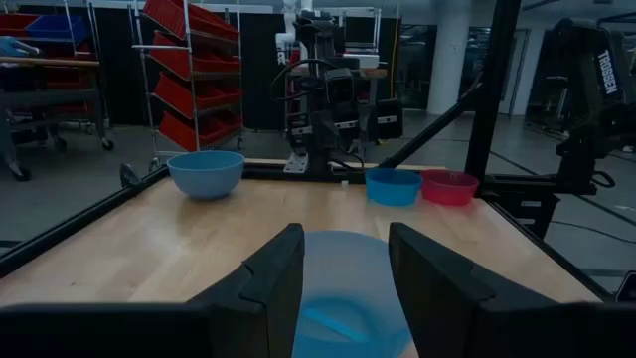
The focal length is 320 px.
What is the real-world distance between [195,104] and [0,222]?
4.913 feet

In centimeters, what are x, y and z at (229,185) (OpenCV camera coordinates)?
(-18.0, 0.6, 63.3)

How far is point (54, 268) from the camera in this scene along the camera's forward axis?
1.318ft

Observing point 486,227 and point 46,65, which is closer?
point 486,227

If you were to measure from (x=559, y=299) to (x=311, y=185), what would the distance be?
0.48 m

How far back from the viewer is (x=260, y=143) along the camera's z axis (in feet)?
11.55

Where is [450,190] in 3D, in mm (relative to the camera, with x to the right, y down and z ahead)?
(259, 16, 639)

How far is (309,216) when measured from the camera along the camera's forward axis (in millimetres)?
571

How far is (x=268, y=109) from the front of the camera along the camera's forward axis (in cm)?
373.4

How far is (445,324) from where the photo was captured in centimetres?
7.0

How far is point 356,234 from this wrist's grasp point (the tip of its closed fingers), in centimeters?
24.2

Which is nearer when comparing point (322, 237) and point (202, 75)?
point (322, 237)

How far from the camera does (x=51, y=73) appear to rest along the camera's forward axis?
321.2 centimetres

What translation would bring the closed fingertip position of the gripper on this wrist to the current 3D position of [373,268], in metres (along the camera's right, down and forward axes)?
(0.046, 0.073, 0.232)

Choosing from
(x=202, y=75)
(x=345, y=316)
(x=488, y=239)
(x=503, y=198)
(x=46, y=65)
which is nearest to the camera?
(x=345, y=316)

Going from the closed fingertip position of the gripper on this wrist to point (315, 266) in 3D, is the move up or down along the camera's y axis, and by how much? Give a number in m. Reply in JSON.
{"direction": "down", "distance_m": 0.073}

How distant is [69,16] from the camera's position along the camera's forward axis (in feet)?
10.89

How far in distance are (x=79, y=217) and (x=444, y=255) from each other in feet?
1.96

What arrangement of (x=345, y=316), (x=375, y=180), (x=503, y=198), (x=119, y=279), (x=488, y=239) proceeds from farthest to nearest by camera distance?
(x=503, y=198), (x=375, y=180), (x=488, y=239), (x=119, y=279), (x=345, y=316)

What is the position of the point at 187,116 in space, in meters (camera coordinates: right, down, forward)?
(-1.156, -0.567, 2.780)

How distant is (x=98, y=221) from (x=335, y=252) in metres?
0.42

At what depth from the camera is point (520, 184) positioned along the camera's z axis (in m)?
0.76

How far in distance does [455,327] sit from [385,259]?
0.910ft

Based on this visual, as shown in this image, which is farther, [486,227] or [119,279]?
[486,227]

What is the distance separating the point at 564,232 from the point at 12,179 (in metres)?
4.07

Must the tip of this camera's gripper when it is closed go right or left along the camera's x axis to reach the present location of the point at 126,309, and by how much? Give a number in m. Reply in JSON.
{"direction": "left", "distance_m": 0.031}

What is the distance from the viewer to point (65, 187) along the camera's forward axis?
7.859ft
